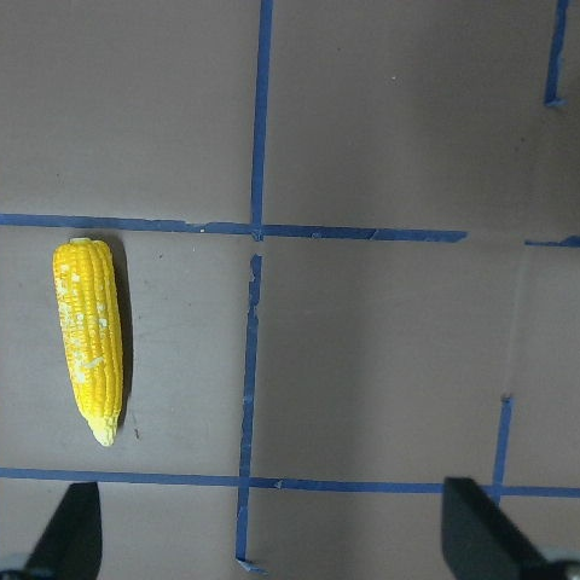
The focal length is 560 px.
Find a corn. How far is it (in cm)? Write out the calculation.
Location: (83, 278)
Edge pixels: (78, 239), (107, 445)
Apparent size = √((107 - 78)² + (445 - 239)²) = 208 px
Physical size ≈ 18.2 cm
Depth = focal length × physical size / apparent size = 560 × 18.2 / 208 = 49.0 cm
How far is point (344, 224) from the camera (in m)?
0.488
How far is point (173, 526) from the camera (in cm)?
53.7
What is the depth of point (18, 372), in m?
0.511
